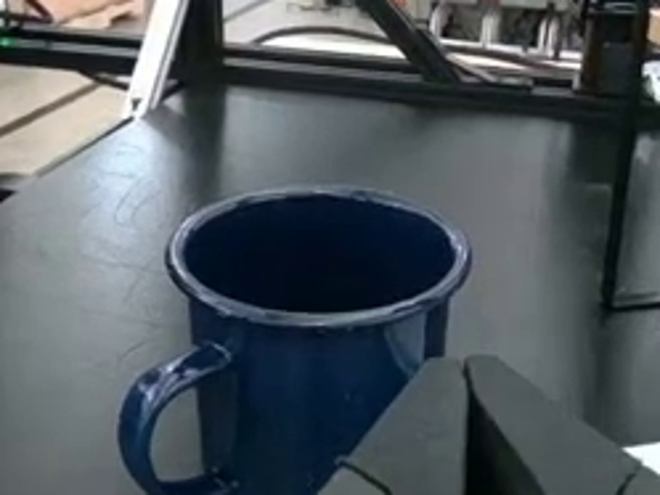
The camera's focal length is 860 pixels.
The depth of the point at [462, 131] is 66.6cm.
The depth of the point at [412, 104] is 72.5cm.
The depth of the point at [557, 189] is 56.9cm.
